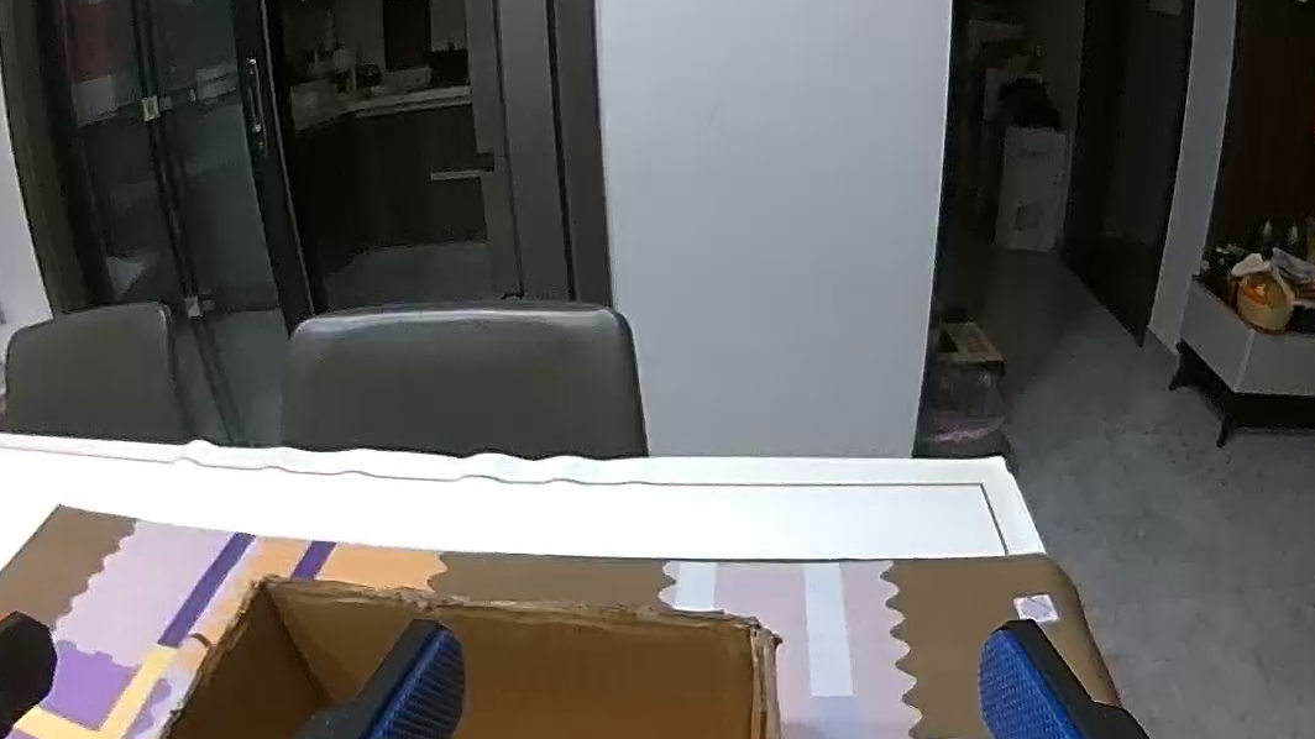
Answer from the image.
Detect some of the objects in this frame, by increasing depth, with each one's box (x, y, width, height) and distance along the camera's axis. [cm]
1. dark gray chair: [283, 300, 363, 158]; 67.5 cm
2. dark gray chair: [2, 303, 188, 141]; 74.4 cm
3. cardboard box: [933, 320, 72, 57]; 192.4 cm

